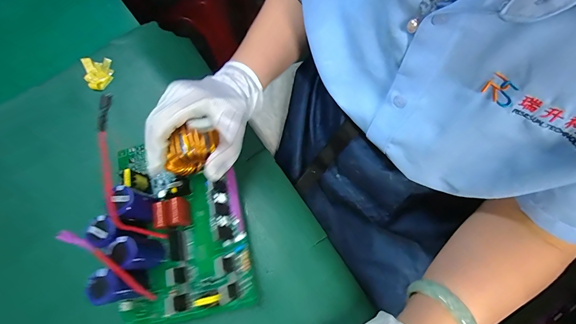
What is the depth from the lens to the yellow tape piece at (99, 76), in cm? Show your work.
Edge pixels: (83, 77), (113, 77)
Real size parallel to the image plane ≈ 4.0 cm
Size in the image = 113 − 83 = 30 px
Focal length ≈ 300 px
Depth = focal length × real size ÷ size in the image = 300 × 4.0 ÷ 30 = 40.0 cm
